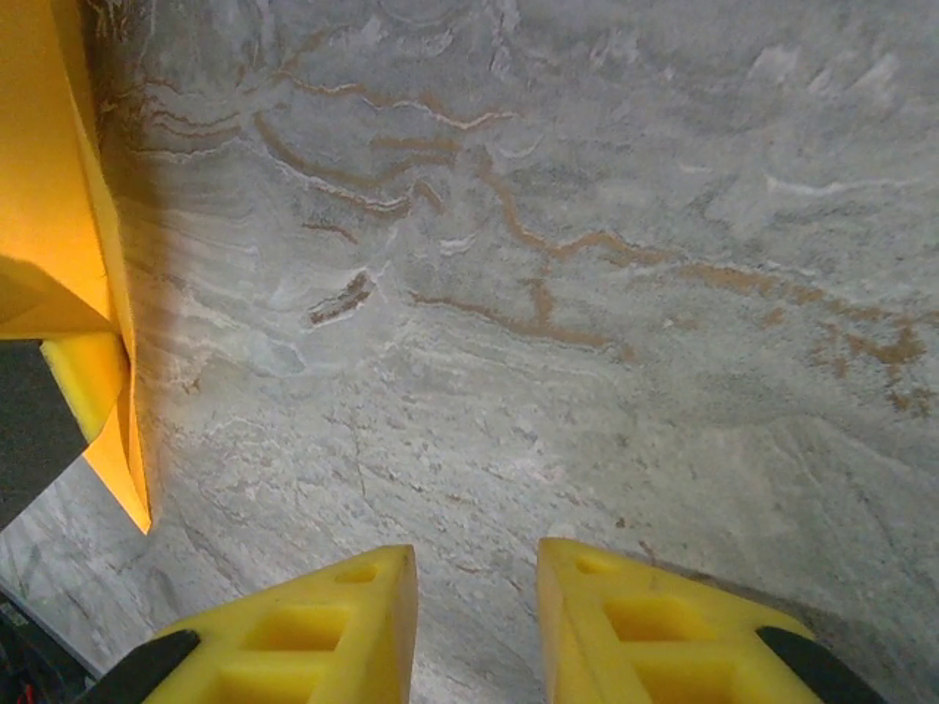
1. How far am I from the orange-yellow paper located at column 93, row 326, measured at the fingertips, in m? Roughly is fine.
0.16 m
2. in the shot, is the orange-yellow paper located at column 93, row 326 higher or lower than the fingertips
higher
